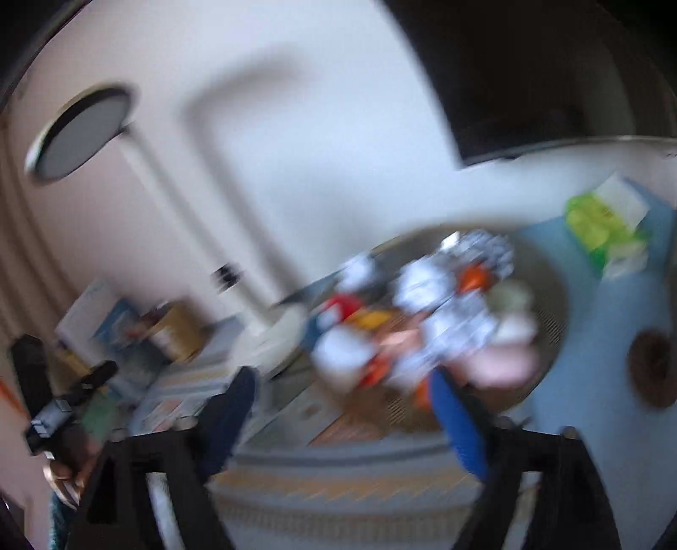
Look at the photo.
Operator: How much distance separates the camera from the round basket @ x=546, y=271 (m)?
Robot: 0.192
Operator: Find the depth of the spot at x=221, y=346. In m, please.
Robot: 0.498
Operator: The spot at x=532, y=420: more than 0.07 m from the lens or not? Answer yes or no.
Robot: yes
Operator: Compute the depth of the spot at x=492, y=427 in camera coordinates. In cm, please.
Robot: 6.6
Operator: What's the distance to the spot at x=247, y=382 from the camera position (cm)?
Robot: 9.7
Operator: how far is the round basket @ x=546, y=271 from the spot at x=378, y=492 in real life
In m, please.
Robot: 0.258
